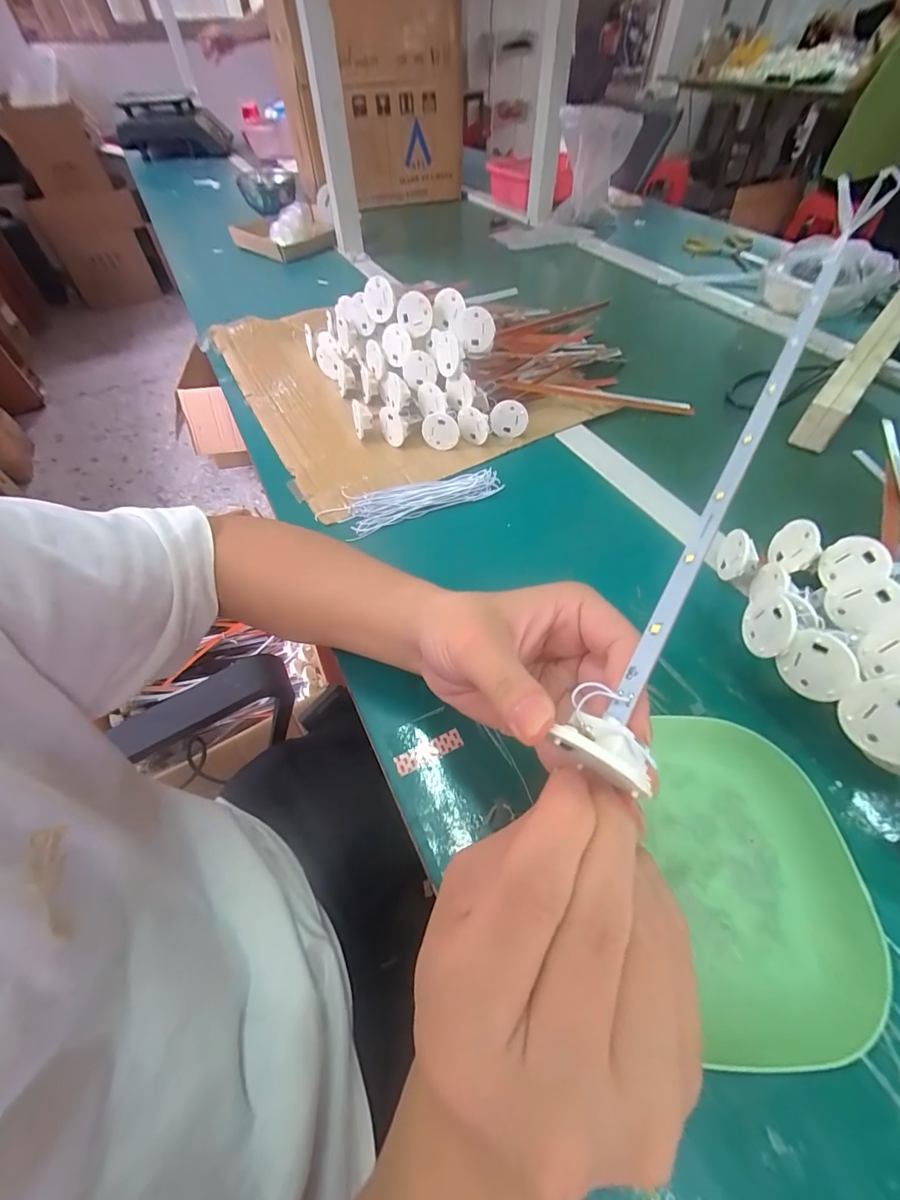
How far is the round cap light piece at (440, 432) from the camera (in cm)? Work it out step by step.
Endpoints: (421, 432), (459, 432)
True size: about 4.0 cm
Size in the image = 459 - 421 = 38 px
Focal length: about 430 px
Depth = focal length * true size / size in the image = 430 * 4.0 / 38 = 45.3 cm
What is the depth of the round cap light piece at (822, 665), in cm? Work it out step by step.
Endpoints: (792, 639), (845, 693)
True size: about 4.1 cm
Size in the image = sqrt((845 - 792)^2 + (693 - 639)^2) = 76 px
Depth = focal length * true size / size in the image = 430 * 4.1 / 76 = 23.2 cm
